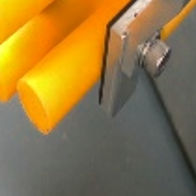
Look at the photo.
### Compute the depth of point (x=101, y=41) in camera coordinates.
I'd say 12.4 centimetres.

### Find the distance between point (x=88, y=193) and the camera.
It's about 21.5 centimetres away.

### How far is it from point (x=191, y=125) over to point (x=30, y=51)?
approx 15.3 centimetres

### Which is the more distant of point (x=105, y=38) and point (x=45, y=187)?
It would be point (x=45, y=187).

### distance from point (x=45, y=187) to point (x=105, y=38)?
Looks like 12.4 centimetres.

